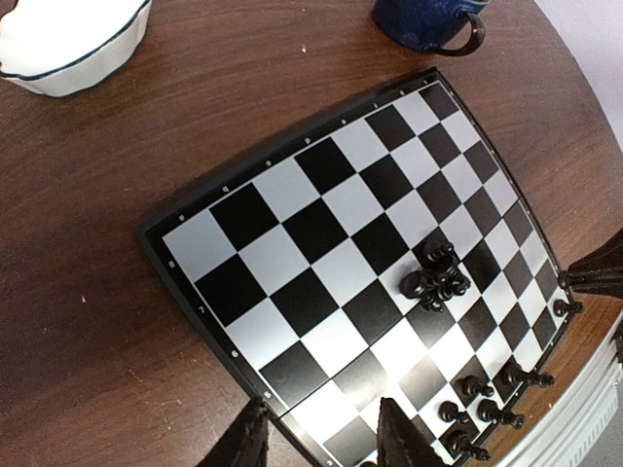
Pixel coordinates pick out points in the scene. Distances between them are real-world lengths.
The point at [47, 267] to the point at [378, 211], how far?
23.0 cm
Please report the distance between the lens and the point at [227, 78].
22.1 cm
How far is the point at [152, 217] from me, looking through this camera?
19.2 cm
Between the point at [242, 345] and the point at [364, 349], how far is it?
7.5 cm
